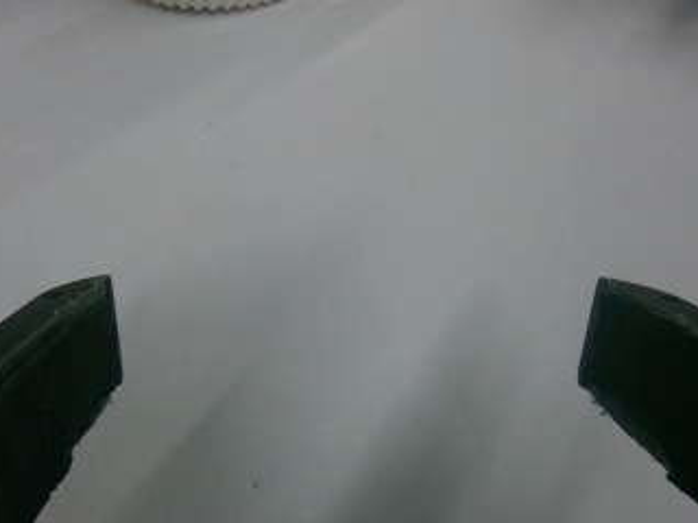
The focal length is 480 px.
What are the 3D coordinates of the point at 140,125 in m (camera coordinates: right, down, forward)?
(-0.082, -0.054, 0.180)

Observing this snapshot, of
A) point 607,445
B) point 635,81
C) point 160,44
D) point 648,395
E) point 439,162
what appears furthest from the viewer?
point 635,81

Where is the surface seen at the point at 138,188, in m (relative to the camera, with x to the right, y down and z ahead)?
(-0.075, -0.026, 0.161)

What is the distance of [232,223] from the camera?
158mm

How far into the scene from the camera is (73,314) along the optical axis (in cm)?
7.1

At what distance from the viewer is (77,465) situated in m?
0.108

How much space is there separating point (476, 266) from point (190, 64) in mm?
151

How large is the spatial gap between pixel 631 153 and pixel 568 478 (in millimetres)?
142

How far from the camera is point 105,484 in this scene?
0.352ft

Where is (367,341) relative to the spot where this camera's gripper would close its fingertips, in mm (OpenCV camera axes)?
(6, 16, 25)

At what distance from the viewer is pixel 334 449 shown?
0.393 ft

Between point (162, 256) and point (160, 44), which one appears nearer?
point (162, 256)

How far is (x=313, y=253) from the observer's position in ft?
0.507

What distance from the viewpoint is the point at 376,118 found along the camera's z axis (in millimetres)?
199

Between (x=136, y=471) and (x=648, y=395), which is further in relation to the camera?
(x=136, y=471)

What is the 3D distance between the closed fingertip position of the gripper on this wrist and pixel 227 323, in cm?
4.3

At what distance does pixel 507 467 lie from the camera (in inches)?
4.87

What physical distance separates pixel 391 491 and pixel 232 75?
175 millimetres

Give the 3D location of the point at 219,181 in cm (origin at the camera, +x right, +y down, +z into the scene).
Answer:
(-4.7, -2.9, 16.8)

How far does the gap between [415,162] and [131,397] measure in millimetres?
129

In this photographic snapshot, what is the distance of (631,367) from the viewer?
0.084 m

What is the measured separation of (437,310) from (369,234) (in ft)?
0.113

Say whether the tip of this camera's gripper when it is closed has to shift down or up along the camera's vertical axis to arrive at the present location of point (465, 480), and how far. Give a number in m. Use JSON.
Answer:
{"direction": "down", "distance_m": 0.047}

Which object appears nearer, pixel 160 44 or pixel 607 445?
pixel 607 445

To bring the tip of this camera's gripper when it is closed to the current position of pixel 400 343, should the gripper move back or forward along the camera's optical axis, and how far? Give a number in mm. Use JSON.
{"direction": "forward", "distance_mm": 26}

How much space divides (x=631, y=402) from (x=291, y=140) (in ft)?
0.467

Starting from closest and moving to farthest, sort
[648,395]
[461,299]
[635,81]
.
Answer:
[648,395], [461,299], [635,81]
